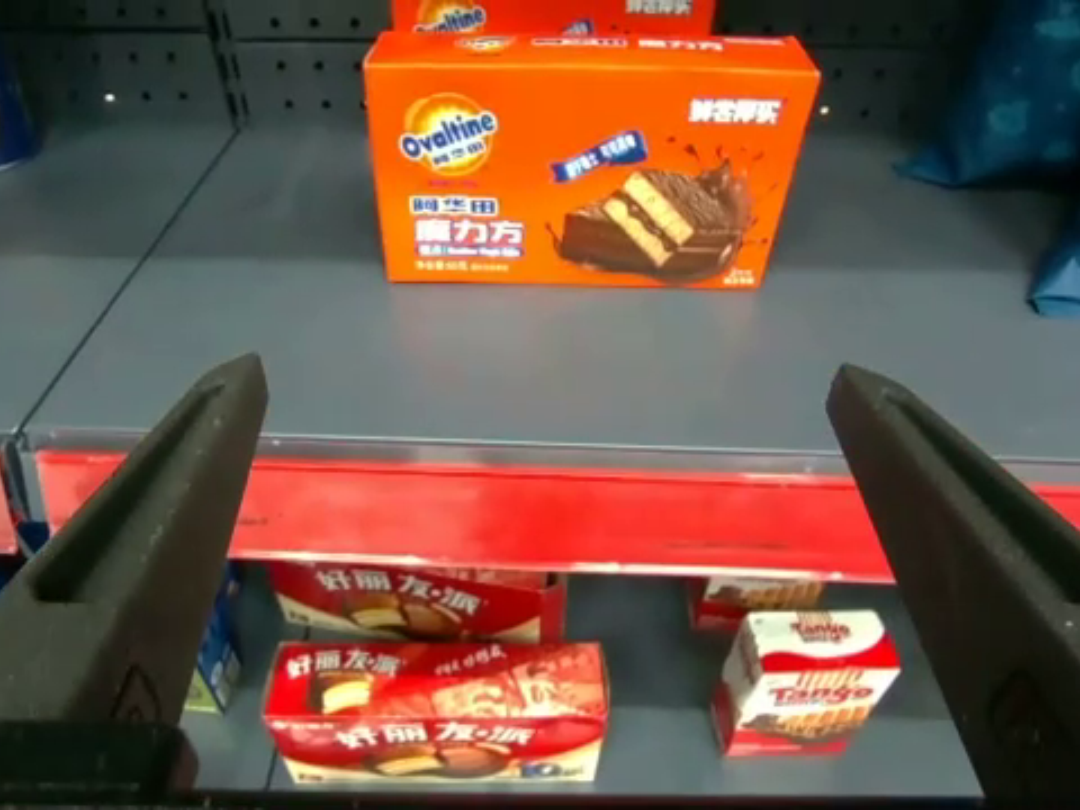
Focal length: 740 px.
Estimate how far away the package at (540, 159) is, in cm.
31.8
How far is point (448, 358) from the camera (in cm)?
31.2
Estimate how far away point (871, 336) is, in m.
0.325
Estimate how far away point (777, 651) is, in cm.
52.6
